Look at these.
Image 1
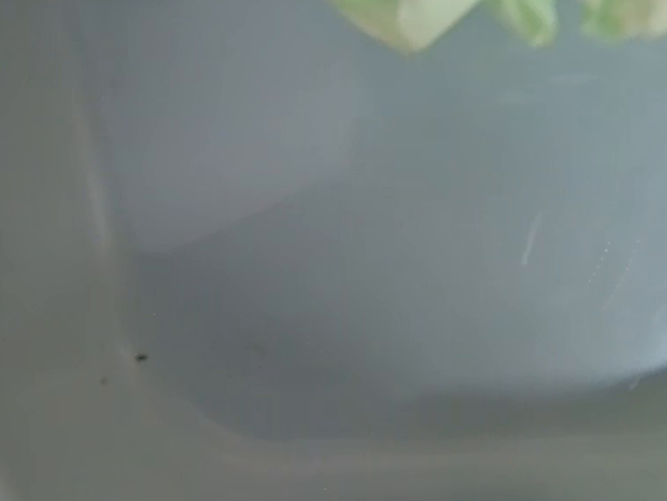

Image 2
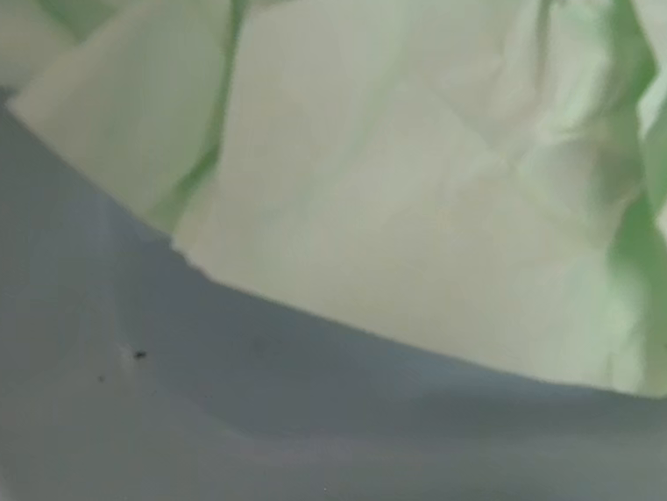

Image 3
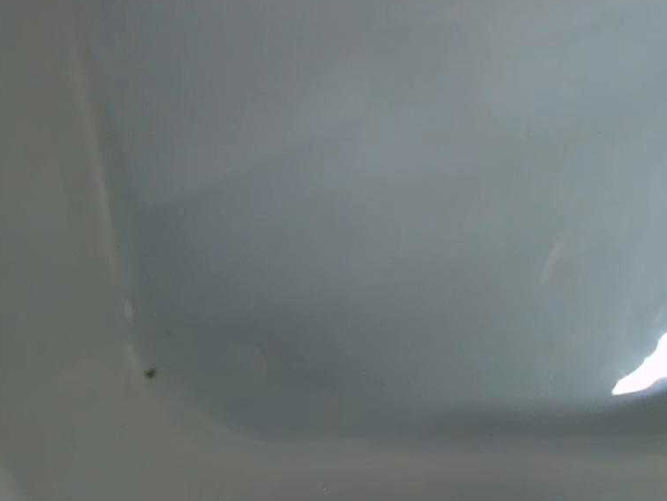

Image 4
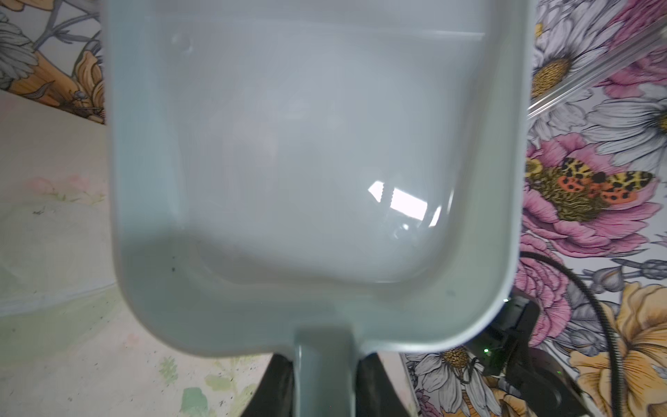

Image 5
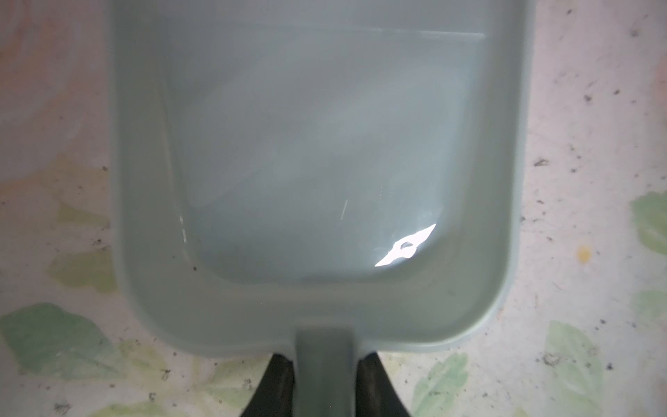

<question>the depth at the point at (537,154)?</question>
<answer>4.3 in</answer>
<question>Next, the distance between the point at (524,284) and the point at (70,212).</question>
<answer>8.1 in</answer>
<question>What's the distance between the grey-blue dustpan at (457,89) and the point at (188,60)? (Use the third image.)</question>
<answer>1.6 in</answer>
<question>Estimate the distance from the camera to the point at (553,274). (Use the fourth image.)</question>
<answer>24.5 in</answer>
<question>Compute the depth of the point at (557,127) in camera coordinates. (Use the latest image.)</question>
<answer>4.3 in</answer>
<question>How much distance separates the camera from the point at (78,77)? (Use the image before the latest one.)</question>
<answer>15.0 in</answer>
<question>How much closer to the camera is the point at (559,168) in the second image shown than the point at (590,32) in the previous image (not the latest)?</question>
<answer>19.2 in</answer>
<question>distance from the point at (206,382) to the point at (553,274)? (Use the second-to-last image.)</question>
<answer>33.0 in</answer>
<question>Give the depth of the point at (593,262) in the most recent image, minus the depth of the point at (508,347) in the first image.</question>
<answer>1.0 in</answer>
